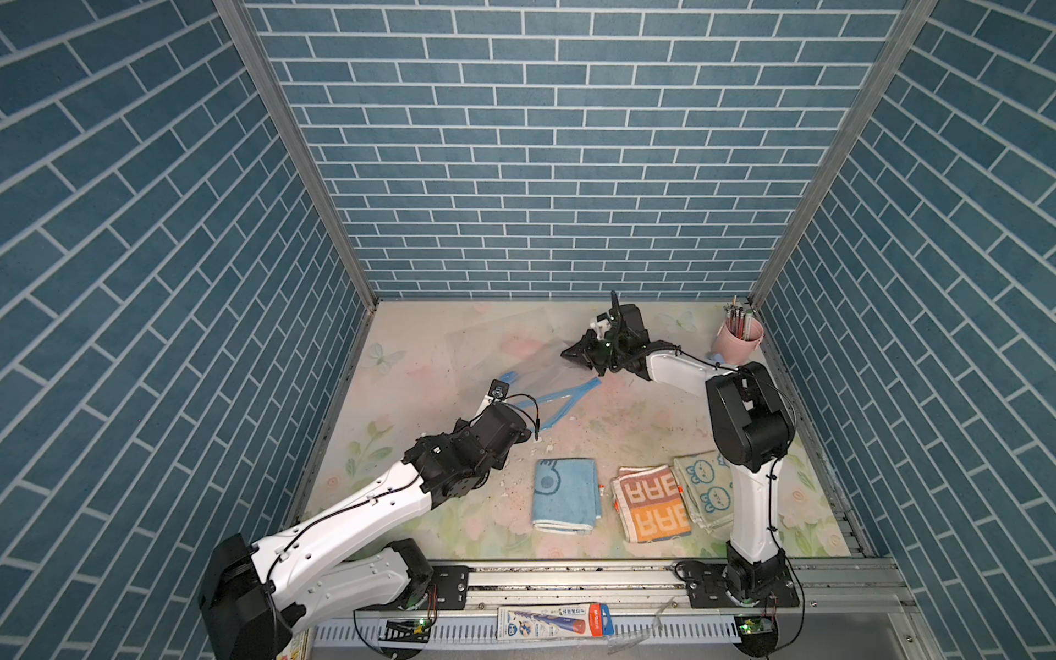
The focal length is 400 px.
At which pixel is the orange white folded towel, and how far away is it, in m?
(650, 503), 0.827 m
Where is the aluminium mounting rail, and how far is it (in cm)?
(651, 602), 74.6 cm
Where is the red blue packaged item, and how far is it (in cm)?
(513, 623), 70.9 cm
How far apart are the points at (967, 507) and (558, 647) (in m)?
0.70
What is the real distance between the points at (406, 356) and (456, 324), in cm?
17.0
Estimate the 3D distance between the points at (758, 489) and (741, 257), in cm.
76.4
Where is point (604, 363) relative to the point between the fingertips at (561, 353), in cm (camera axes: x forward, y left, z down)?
-8.8, -9.2, 1.8
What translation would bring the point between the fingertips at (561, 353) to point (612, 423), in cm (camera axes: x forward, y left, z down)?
-0.2, -12.3, 16.8
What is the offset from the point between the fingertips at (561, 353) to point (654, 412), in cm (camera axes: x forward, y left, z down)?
2.0, -23.1, 14.5
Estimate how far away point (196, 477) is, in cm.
64.7
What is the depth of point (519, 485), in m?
0.88
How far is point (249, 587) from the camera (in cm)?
44.4
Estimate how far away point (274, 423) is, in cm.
83.5
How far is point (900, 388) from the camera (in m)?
0.76
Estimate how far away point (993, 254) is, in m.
0.61
